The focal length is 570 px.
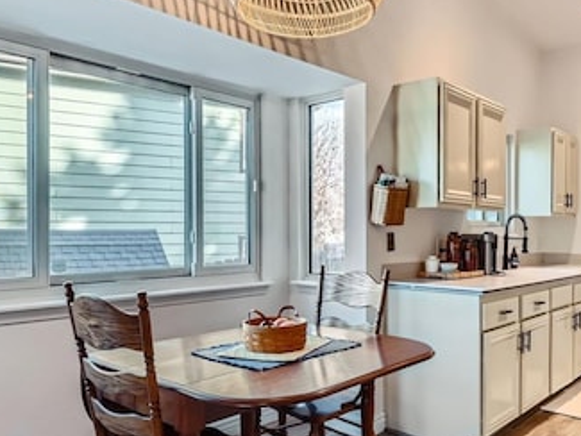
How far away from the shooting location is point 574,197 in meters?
4.98

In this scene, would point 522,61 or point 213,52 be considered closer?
point 213,52

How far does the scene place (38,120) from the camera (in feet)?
8.58

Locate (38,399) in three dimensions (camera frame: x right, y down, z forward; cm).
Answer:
(-109, 79, 250)

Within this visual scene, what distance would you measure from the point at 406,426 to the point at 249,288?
1226 mm

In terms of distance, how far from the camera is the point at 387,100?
11.5 ft

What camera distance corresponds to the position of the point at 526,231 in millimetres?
4790

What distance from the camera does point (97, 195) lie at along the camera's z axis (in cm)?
284

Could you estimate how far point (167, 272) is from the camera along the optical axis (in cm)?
311

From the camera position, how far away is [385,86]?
3497mm

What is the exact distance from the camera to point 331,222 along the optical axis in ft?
11.5

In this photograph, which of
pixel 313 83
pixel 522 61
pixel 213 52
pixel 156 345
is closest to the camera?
pixel 156 345

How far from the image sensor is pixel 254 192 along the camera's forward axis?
352 cm

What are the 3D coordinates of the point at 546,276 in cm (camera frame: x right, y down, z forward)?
(177, 40, 382)

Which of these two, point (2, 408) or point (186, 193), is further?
point (186, 193)

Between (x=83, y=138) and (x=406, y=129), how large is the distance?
1.88 meters

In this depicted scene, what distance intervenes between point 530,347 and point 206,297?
6.48 ft

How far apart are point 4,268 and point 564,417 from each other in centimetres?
332

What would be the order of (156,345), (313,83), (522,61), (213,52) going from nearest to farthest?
(156,345)
(213,52)
(313,83)
(522,61)

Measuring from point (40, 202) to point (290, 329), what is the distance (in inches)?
52.8

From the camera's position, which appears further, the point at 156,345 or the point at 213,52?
the point at 213,52

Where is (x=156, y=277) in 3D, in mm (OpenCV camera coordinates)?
(-709, 321, 3052)

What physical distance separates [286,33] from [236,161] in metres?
1.30
